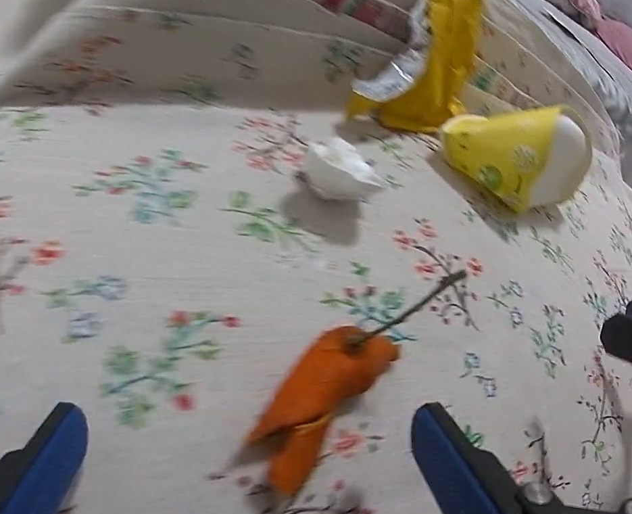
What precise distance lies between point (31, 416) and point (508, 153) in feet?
0.849

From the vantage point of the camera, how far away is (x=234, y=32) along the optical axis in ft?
0.629

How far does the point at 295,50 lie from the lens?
213mm

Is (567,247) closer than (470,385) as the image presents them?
No

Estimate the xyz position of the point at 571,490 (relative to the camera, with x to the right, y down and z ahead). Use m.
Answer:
(0.138, 0.112, 0.159)

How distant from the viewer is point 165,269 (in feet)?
0.488

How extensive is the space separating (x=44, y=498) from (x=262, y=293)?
0.353ft

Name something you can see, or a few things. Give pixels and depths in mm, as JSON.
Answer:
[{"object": "orange peel", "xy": [320, 397], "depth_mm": 128}, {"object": "tipped yellow cup", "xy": [516, 153], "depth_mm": 218}, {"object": "crumpled white tissue", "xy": [336, 170], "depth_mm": 181}, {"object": "torn yellow packet", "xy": [441, 59], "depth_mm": 241}, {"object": "flowered bed cover", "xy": [130, 248], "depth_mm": 148}]

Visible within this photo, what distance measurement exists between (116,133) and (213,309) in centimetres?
10.2

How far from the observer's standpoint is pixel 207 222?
6.62 inches

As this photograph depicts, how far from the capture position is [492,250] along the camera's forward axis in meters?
0.225

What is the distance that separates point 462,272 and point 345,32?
0.149 m

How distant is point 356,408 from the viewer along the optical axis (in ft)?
0.478

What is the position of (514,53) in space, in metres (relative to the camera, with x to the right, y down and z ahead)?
(0.171, -0.170, 0.291)

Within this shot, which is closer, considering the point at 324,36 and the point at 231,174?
the point at 231,174

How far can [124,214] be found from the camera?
0.510 ft

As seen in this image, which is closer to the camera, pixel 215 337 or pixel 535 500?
pixel 535 500

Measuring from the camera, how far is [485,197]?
0.254 m
